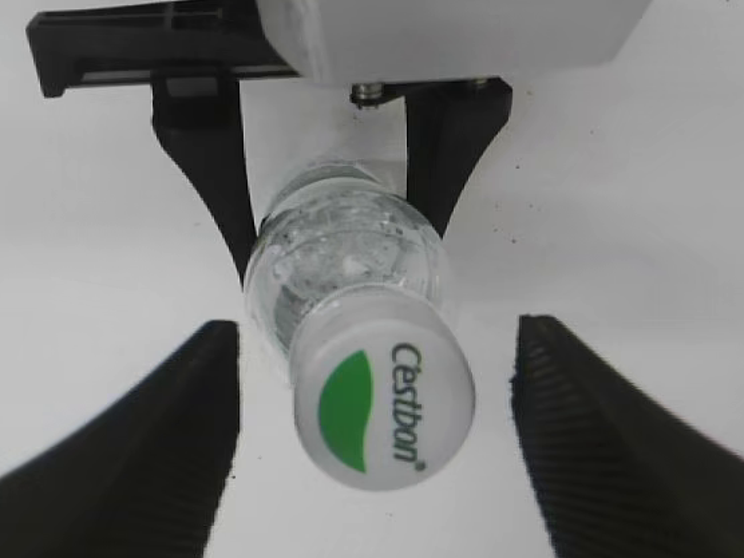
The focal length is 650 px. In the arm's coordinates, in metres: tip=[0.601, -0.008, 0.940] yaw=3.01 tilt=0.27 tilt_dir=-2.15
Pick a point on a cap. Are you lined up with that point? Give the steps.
Cap: at (383, 396)
Spot straight below the gripper: (382, 367)
Error right in the picture ≈ -0.001 m
Error up in the picture ≈ 0.000 m
Picture right, in the arm's axes = (cos(yaw), sin(yaw)) = (cos(3.01), sin(3.01)) = (-0.991, 0.131)
Picture up, in the arm's axes = (-sin(yaw), cos(yaw)) = (-0.131, -0.991)
Move = error right · picture right + error up · picture up = -0.001 · (-0.991, 0.131) + 0.000 · (-0.131, -0.991) = (0.001, 0.000) m
New position = tip + move = (0.601, -0.008) + (0.001, 0.000) = (0.602, -0.008) m
Length of the move = √(0.001² + 0.000²) = 0.001 m
Lined up (within 0.02 m)? 0.001 < 0.02, so yes
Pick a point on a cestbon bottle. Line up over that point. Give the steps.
Cestbon bottle: at (347, 256)
Spot straight below the gripper: (382, 367)
Error right in the picture ≈ -0.003 m
Error up in the picture ≈ 0.013 m
Picture right, in the arm's axes = (cos(yaw), sin(yaw)) = (cos(3.01), sin(3.01)) = (-0.991, 0.131)
Picture up, in the arm's axes = (-sin(yaw), cos(yaw)) = (-0.131, -0.991)
Move = error right · picture right + error up · picture up = -0.003 · (-0.991, 0.131) + 0.013 · (-0.131, -0.991) = (0.001, -0.013) m
New position = tip + move = (0.601, -0.008) + (0.001, -0.013) = (0.602, -0.021) m
Length of the move = √(0.001² + (-0.013)²) = 0.013 m
Lined up already (within 0.02 m)? 0.013 < 0.02, so yes
